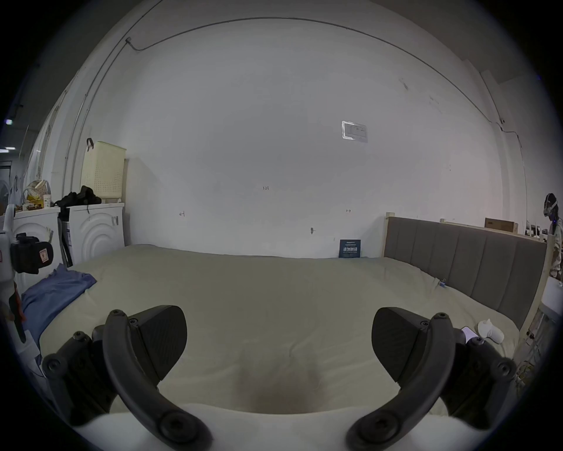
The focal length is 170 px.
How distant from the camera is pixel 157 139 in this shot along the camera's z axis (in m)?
1.045

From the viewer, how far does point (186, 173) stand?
1089 millimetres

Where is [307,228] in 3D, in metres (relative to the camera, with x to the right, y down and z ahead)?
(0.179, 0.020, 1.158)

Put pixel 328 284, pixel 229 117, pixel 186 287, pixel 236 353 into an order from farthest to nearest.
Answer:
pixel 229 117 → pixel 328 284 → pixel 186 287 → pixel 236 353

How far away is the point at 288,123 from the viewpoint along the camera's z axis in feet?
3.509

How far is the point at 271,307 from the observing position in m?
0.505

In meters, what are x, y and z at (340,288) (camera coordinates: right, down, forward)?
(0.249, 0.264, 0.647)

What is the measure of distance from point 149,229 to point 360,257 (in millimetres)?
1732

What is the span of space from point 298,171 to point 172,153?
1.012 m

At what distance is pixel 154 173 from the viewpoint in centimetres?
107.8

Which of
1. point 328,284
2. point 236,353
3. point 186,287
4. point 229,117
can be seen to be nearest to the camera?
point 236,353

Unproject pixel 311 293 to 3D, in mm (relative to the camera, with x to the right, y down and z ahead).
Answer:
(116, 262, 608)

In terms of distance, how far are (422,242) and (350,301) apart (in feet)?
1.929

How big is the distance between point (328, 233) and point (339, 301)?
2.212 ft

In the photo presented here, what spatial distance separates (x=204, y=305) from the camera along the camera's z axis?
18.43 inches

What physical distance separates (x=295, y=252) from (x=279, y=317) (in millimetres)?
730

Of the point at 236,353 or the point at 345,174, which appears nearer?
the point at 236,353

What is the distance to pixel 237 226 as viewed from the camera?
44.83 inches

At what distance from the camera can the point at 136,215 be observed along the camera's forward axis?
110.8cm

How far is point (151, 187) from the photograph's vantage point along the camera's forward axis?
42.84 inches

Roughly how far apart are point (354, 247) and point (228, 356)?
3.701ft

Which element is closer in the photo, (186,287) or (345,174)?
(186,287)
